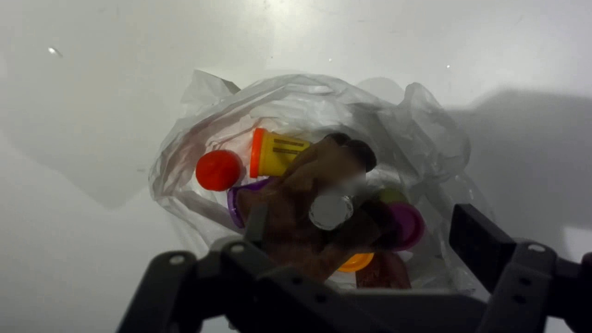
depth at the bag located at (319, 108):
13.1 inches
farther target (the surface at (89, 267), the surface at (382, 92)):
the surface at (89, 267)
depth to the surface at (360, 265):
13.2 inches
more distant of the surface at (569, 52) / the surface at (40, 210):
the surface at (40, 210)
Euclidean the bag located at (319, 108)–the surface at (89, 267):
14.7 inches
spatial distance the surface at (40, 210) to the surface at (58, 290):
4.9 inches
